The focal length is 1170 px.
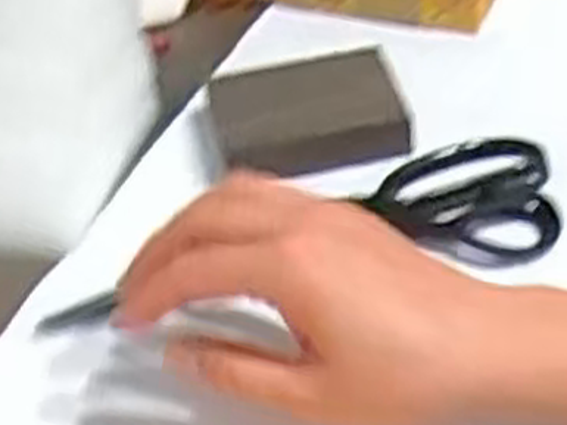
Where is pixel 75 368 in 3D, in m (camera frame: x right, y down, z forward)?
(-0.089, 0.067, 0.516)

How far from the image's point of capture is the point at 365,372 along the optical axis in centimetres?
40.1

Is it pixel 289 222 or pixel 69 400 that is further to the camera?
pixel 69 400

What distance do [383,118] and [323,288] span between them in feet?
0.643

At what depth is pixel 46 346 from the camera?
0.526m

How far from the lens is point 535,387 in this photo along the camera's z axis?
401mm

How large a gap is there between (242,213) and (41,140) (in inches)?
7.73

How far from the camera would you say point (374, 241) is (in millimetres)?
409

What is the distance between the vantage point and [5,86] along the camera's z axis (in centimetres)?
58.2

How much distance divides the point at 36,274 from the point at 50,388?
0.247ft

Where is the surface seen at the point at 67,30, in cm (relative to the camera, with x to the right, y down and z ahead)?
(-10.7, -9.1, 58.7)

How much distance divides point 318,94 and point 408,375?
228mm

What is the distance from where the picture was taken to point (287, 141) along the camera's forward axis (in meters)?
0.580

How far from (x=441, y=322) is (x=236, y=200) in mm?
92

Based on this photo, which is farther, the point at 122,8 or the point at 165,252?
the point at 122,8

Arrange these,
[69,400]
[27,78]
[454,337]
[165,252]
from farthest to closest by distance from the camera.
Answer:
[27,78] → [69,400] → [165,252] → [454,337]

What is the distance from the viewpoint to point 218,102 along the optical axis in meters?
0.626

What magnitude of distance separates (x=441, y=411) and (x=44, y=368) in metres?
0.193

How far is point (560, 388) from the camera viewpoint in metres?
0.400

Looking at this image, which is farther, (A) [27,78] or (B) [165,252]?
(A) [27,78]

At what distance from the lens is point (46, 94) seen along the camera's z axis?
0.592 metres

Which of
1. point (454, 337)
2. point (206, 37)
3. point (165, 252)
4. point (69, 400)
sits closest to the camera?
point (454, 337)

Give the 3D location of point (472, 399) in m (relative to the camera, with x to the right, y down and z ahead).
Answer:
(0.065, 0.065, 0.403)
